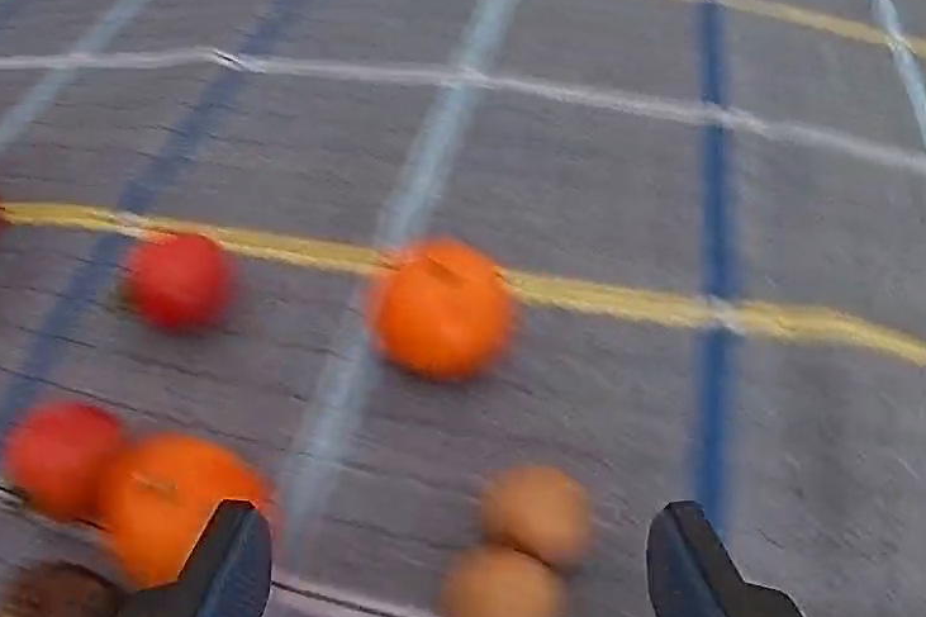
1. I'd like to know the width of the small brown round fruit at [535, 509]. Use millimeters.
26 millimeters
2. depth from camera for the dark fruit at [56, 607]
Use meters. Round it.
0.15 meters
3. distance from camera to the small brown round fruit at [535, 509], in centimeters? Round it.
17 centimeters
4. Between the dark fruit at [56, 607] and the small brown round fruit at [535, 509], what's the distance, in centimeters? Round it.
11 centimeters
